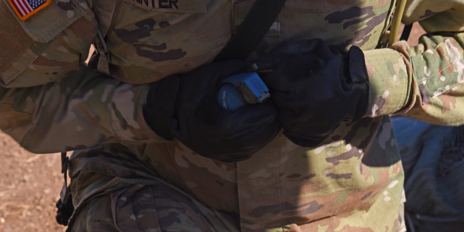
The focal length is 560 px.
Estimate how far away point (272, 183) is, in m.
0.911
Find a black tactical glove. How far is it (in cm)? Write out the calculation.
Pixel: (207, 116)
Edge pixels: (148, 93), (274, 136)
Size in pixels = √((274 − 148)² + (136 − 93)²) = 133 px
Actual size ≈ 19.0 cm
Distance = focal length × actual size ÷ size in pixels = 560 × 19.0 ÷ 133 = 80.0 cm
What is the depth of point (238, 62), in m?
0.800
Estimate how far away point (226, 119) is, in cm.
77.1
